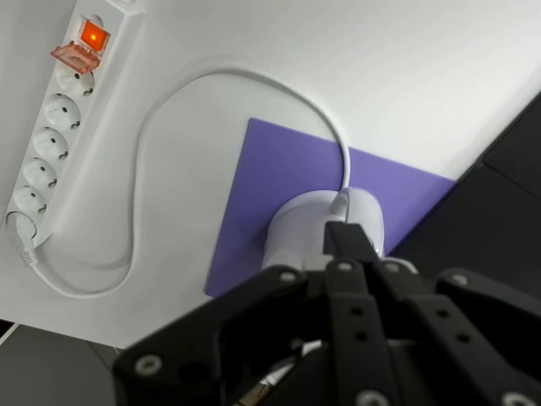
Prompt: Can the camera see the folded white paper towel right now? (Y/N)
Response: N

Prompt: How far away does point (343, 82) sit from the point where this was shot?
Response: The z-distance from the camera to point (343, 82) is 0.408 meters.

Prompt: is there a purple mat here
(Y/N)
Response: Y

